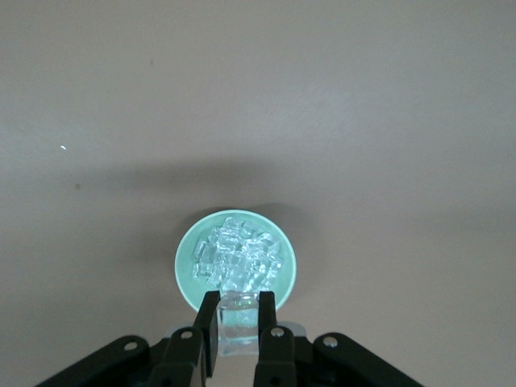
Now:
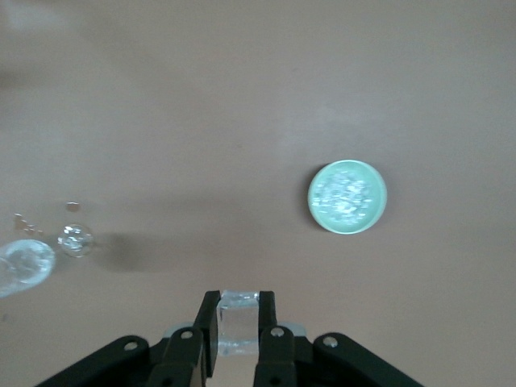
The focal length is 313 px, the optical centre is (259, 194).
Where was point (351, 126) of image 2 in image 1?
[246, 149]
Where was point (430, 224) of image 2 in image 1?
[378, 292]
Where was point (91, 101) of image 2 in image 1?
out of view
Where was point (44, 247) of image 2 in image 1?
out of view
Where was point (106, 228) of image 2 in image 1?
out of view
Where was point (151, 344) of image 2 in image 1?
on the gripper
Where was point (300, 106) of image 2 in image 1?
[162, 120]
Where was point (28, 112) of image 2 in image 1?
out of view
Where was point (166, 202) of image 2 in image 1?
out of view
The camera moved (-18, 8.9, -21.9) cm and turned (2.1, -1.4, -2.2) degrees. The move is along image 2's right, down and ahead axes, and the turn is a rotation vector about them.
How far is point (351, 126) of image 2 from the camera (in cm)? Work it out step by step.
Match in image 1: (246, 149)
Lens distortion: small
With the camera's turn undone = (246, 149) rotated by (-2.1, 1.4, 2.2) degrees = (255, 160)
Parallax in x = 255 − 351 = -96 px
Pixels from centre = 255 − 259 = -4 px
Depth = (focal length × move right − pixels from centre × move ahead) ÷ parallax = (313 × (-18) − (-4) × (-21.9)) ÷ (-96) = (-5634 − 87.6) ÷ (-96) = -5721.6 ÷ (-96) = 59.6 cm
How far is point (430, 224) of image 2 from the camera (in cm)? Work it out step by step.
Match in image 1: (378, 292)
Lens distortion: small
With the camera's turn undone = (378, 292) rotated by (-2.1, 1.4, 2.2) degrees = (384, 311)
Parallax in y = 311 − 224 = 87 px
Pixels from centre = 311 − 194 = 117 px
Depth = (focal length × move down − pixels from centre × move ahead) ÷ parallax = (313 × 8.9 − 117 × (-21.9)) ÷ 87 = (2785.7 − (-2562.3)) ÷ 87 = 5348 ÷ 87 = 61.5 cm
